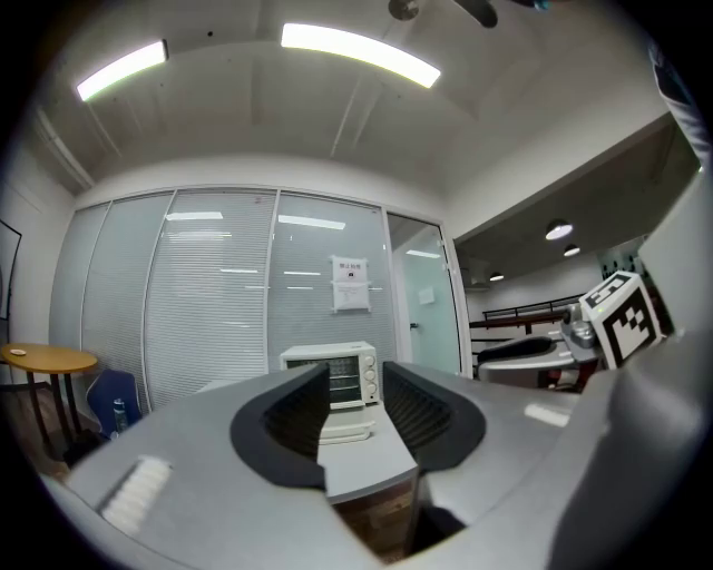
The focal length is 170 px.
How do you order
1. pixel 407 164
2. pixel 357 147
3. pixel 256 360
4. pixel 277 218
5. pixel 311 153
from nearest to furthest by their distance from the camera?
pixel 256 360 < pixel 277 218 < pixel 311 153 < pixel 357 147 < pixel 407 164

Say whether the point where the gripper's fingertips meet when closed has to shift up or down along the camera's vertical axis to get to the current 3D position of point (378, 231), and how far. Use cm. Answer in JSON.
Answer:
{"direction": "up", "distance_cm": 57.1}

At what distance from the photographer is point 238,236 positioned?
45.40 inches

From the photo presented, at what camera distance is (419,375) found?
0.270 feet

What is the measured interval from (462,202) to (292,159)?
213.7 centimetres

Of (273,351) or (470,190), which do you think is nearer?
(273,351)

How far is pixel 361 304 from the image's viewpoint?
138.1cm

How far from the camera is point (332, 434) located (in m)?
0.41

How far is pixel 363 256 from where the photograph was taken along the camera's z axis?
1503mm

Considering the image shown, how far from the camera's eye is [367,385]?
646mm

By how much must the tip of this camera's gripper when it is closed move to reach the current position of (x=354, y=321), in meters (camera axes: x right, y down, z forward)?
(-0.042, 0.260, 1.225)

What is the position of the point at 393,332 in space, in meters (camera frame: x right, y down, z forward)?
(0.307, 0.442, 1.436)

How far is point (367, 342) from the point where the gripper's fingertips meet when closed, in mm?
1298

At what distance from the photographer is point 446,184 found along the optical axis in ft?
7.09

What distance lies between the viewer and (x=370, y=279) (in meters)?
1.47

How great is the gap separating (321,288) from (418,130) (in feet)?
8.12

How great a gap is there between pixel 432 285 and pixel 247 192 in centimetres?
231.7

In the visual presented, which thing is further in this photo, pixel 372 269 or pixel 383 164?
pixel 383 164

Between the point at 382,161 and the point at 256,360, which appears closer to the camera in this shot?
the point at 256,360

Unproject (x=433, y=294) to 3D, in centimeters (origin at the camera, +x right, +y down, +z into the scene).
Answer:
(97.6, 15.6, 208.1)

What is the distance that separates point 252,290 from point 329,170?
143.6cm

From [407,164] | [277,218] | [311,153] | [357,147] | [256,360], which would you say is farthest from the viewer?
[407,164]

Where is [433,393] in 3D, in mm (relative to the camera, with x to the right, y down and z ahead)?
(35, 52, 66)

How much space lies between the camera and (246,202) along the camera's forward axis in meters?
1.23

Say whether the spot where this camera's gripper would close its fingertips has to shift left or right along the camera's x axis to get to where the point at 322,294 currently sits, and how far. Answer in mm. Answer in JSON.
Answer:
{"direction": "left", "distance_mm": 295}

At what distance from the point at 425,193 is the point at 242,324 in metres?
2.55

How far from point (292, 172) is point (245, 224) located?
739mm
